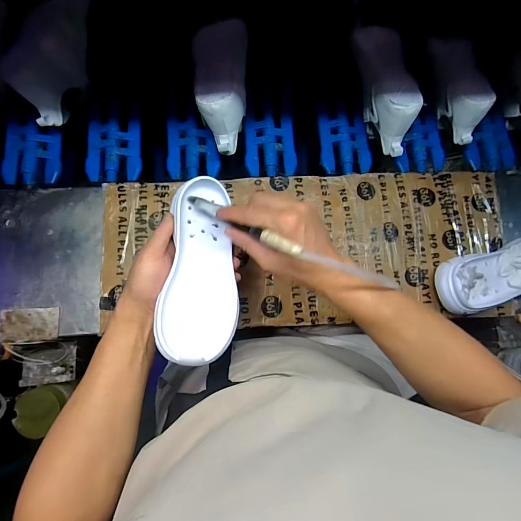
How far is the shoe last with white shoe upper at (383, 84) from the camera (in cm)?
56.8
